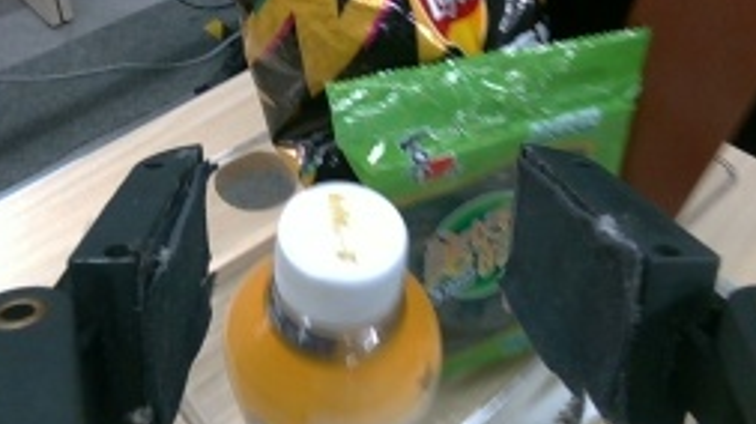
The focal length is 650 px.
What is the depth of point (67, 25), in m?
1.62
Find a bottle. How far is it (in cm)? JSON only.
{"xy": [333, 329], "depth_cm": 14.9}
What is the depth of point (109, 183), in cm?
38.7
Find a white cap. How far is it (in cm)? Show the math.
Location: (342, 255)
Endpoints: (342, 183), (342, 326)
Apparent size = 326 - 183 = 143 px
Physical size ≈ 3.3 cm
Distance from the camera = focal length * physical size / apparent size = 650 * 3.3 / 143 = 15.0 cm
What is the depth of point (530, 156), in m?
0.10
